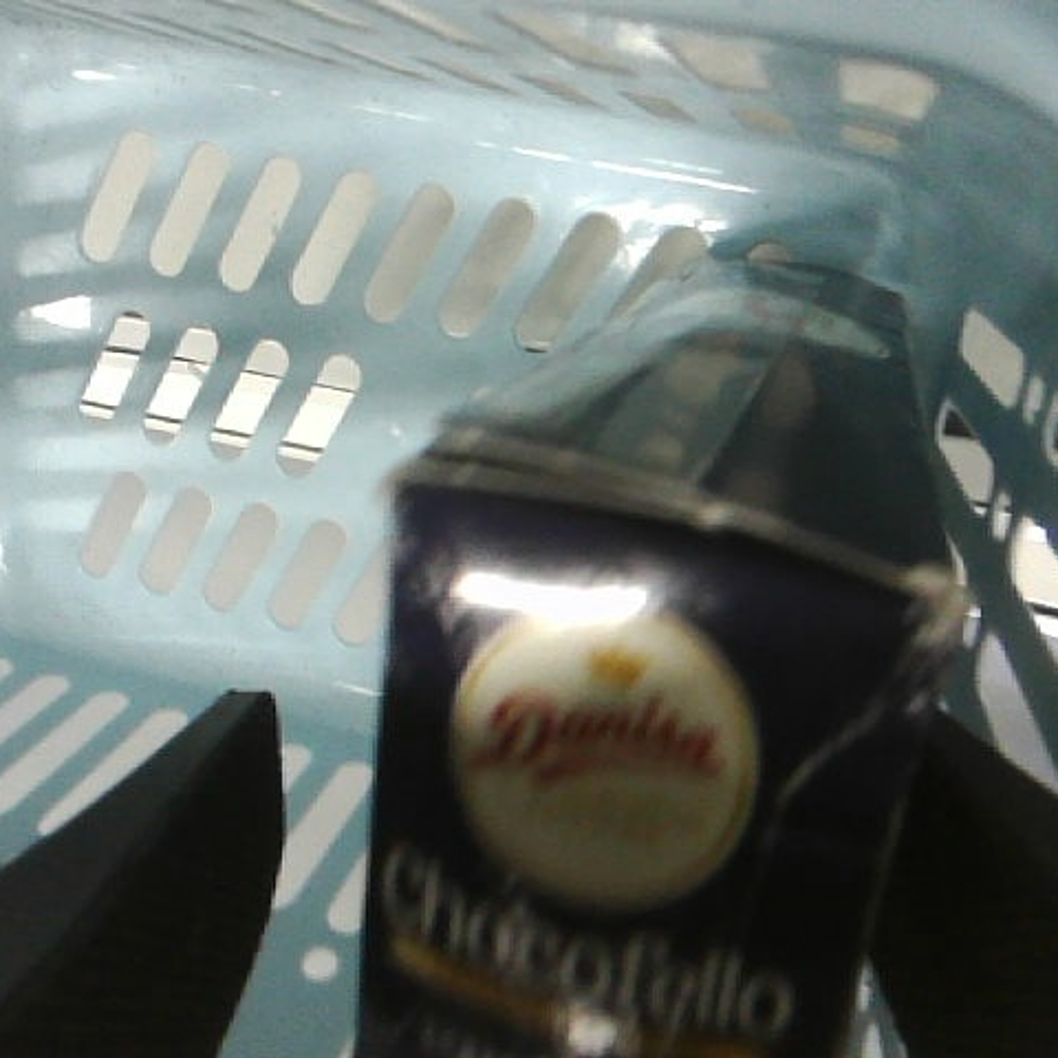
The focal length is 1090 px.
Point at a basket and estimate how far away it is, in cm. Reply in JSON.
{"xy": [192, 254], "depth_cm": 23.7}
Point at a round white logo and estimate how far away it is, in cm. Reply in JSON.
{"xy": [605, 743], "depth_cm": 7.6}
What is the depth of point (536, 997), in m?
0.082
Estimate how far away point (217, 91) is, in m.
0.225
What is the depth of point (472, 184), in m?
0.216
